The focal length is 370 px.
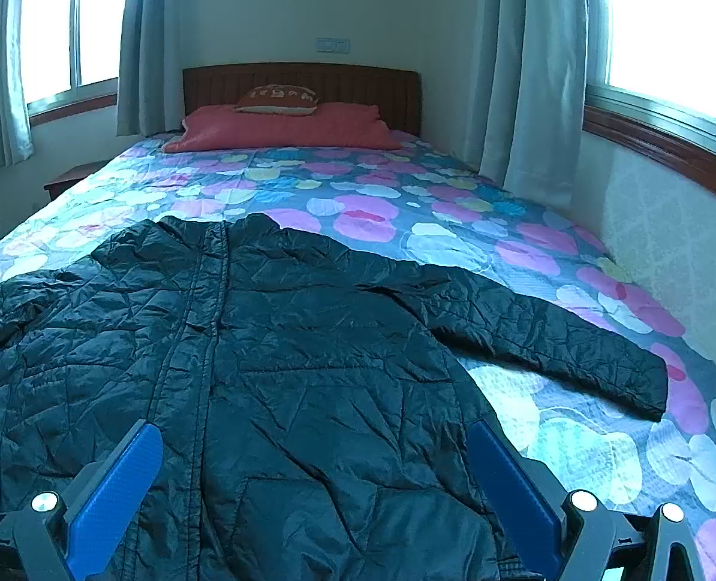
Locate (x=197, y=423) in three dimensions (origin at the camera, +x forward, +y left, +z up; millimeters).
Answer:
(241, 117, -97)

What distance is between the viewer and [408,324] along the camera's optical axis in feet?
1.324

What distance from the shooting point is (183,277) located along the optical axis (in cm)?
45.0

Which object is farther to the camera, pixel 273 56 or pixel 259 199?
pixel 273 56

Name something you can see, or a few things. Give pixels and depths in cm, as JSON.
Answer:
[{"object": "headboard", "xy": [305, 78], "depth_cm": 164.3}, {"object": "red pillow", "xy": [286, 126], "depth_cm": 138.8}]

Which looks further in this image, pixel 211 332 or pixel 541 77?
pixel 541 77

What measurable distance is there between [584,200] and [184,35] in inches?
75.65

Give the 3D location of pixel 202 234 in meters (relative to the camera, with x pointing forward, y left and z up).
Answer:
(0.541, 0.241, 0.092)

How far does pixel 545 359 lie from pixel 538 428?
92mm

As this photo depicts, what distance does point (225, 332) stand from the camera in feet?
1.187

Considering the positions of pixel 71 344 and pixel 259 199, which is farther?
pixel 259 199

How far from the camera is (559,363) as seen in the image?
0.377m

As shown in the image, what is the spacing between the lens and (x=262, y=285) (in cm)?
45.1

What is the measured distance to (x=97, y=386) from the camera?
0.810ft

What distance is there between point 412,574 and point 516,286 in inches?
17.81

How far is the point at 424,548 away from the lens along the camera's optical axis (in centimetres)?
18.8

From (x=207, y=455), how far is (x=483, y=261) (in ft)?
1.703

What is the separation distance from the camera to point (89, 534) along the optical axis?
0.052m
